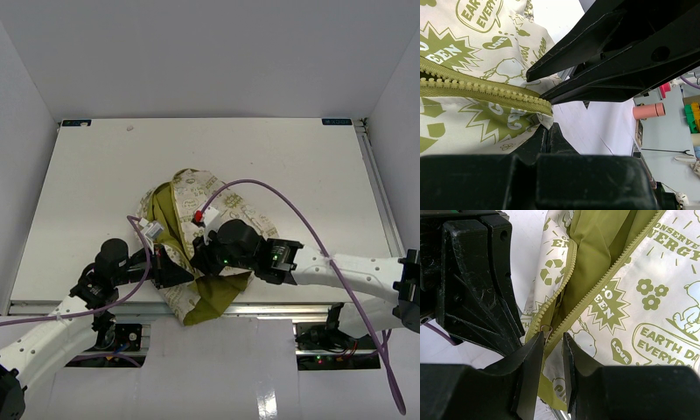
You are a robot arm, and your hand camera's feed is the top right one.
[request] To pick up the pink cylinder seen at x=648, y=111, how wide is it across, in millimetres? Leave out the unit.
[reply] 60
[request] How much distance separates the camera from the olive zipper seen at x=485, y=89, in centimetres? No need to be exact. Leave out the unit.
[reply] 11
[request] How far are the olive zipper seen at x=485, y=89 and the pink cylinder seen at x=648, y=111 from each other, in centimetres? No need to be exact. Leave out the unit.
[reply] 84
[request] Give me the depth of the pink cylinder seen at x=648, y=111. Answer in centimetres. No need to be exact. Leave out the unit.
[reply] 80
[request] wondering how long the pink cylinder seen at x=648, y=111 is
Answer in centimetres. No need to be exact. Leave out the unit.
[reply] 14
